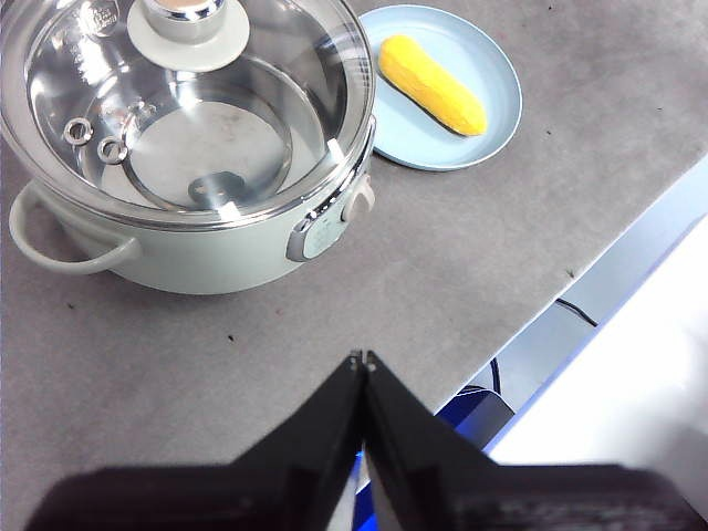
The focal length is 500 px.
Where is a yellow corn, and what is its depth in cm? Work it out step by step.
Pixel: (406, 65)
Edge pixels: (383, 43), (481, 133)
Span in pixels = sqrt((481 - 383)**2 + (133 - 43)**2) = 133 px
True span ~ 13.1 cm
Distance = focal length * true span / span in pixels = 500 * 13.1 / 133 = 49.2 cm
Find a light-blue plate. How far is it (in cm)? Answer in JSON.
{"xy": [412, 137], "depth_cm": 49.6}
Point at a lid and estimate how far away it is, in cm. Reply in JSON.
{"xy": [185, 148], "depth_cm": 42.9}
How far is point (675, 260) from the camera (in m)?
0.51
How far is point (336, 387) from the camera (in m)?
0.11
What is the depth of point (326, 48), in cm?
38.0
